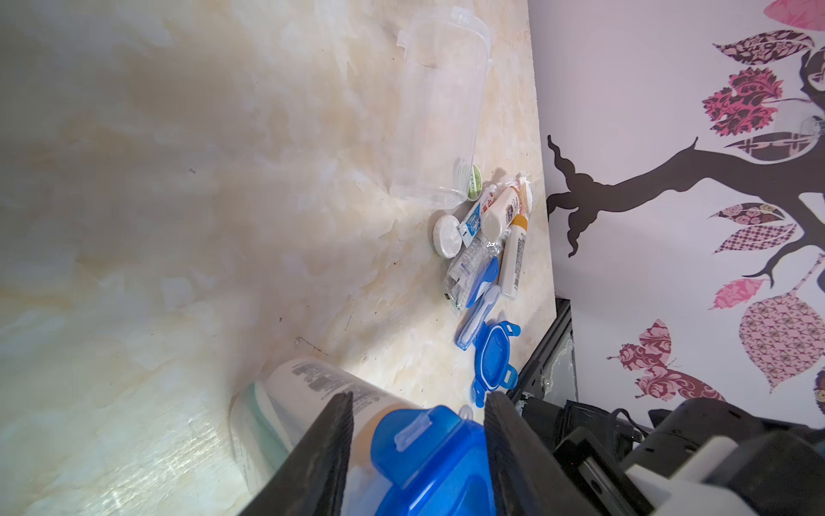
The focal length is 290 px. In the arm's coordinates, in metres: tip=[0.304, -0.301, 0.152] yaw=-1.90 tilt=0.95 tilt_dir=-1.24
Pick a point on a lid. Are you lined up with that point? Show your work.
Lid: pixel (428, 450)
Spot straight below the gripper: (259, 339)
Error right in the image ≈ 0.005 m
Error up in the image ≈ -0.013 m
Image right, in the arm's axes = (cos(yaw), sin(yaw)) = (cos(-1.90), sin(-1.90)) = (-0.323, -0.946)
Image up, in the arm's axes = (-sin(yaw), cos(yaw)) = (0.946, -0.323)
Move = error right × image right + error up × image up = 0.005 × (-0.323, -0.946) + (-0.013) × (0.946, -0.323) = (-0.014, -0.001) m
Target = tip + move = (0.304, -0.301) + (-0.014, -0.001) = (0.290, -0.302) m
Length of the move = √((-0.014)² + (-0.001)²) = 0.014 m
Lined up (within 0.02 m)? 0.014 < 0.02, so yes
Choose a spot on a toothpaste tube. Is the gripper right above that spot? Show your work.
Toothpaste tube: pixel (468, 228)
Spot straight below the gripper: (259, 339)
Error right in the image ≈ 0.229 m
Error up in the image ≈ 0.086 m
Image right, in the arm's axes = (cos(yaw), sin(yaw)) = (cos(-1.90), sin(-1.90)) = (-0.323, -0.946)
Image up, in the arm's axes = (-sin(yaw), cos(yaw)) = (0.946, -0.323)
Move = error right × image right + error up × image up = 0.229 × (-0.323, -0.946) + 0.086 × (0.946, -0.323) = (0.007, -0.244) m
Target = tip + move = (0.304, -0.301) + (0.007, -0.244) = (0.311, -0.545) m
Length of the move = √(0.007² + (-0.244)²) = 0.244 m
Lined up (within 0.02 m)? 0.244 ≥ 0.02, so no
